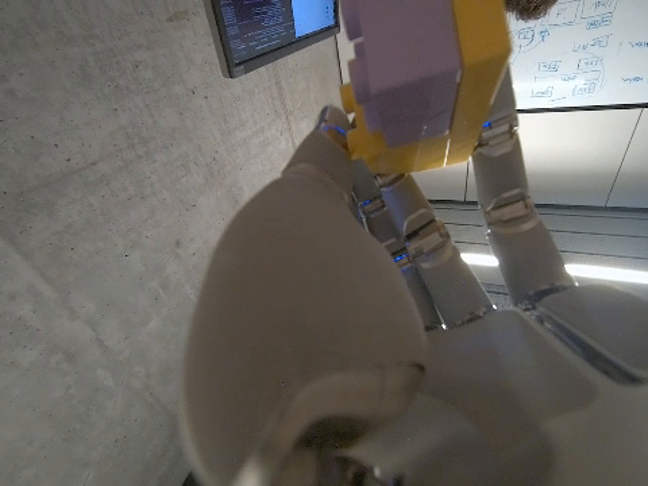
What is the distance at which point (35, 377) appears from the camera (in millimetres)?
782

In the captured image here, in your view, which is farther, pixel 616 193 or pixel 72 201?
pixel 616 193

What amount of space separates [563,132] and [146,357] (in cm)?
239.0

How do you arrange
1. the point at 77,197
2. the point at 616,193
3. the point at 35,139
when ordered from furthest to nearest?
1. the point at 616,193
2. the point at 77,197
3. the point at 35,139

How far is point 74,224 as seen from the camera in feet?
2.747

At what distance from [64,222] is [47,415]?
44.9cm

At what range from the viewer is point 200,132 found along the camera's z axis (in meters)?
1.153

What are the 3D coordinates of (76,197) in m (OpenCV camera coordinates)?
(-0.626, -0.104, 0.836)

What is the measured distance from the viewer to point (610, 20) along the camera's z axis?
4.110 feet

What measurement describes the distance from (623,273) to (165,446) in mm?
2072

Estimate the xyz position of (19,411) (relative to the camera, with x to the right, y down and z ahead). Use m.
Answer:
(-0.706, 0.365, 0.757)

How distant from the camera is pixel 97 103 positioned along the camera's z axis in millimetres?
866

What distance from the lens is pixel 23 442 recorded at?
768mm

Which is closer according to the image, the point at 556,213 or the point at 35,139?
the point at 35,139

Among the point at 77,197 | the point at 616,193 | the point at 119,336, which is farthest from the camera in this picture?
the point at 616,193

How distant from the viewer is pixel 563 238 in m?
1.734

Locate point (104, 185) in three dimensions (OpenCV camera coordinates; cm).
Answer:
(-59.4, -14.2, 89.1)

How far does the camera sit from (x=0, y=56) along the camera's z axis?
0.707 m

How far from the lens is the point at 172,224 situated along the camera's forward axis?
1.080 meters

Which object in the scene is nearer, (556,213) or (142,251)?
(142,251)

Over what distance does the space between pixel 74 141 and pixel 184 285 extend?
50.2cm

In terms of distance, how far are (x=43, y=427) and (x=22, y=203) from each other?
20.04 inches

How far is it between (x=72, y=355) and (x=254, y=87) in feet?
3.660
